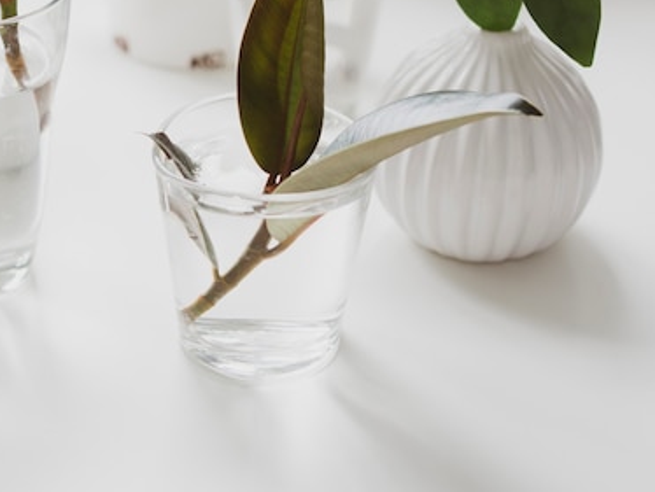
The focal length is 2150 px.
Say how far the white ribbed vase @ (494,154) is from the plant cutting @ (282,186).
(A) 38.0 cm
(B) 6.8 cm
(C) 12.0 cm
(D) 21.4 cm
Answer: (C) 12.0 cm
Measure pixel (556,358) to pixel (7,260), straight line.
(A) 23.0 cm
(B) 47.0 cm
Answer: (A) 23.0 cm
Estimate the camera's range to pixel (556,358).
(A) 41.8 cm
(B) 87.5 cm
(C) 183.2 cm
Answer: (B) 87.5 cm
